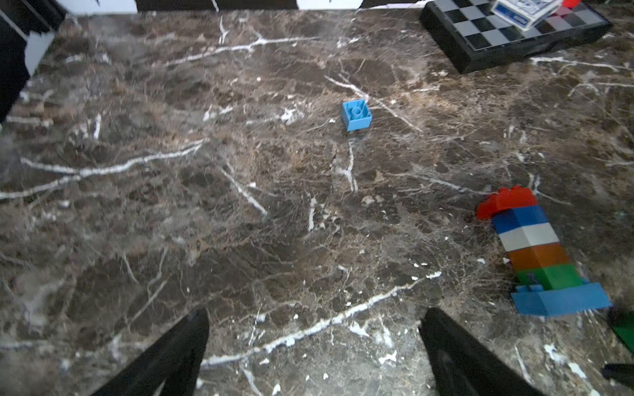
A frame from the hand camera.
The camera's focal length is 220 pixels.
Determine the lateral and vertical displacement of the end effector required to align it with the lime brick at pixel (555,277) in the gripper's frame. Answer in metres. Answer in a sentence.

To line the gripper up with the lime brick at pixel (555,277) in its own frame, it should move 0.234 m to the right and 0.076 m down.

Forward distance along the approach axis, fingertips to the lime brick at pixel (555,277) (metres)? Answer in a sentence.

The along-axis distance from the fingertips to the lime brick at pixel (555,277) works out to 0.093 m.

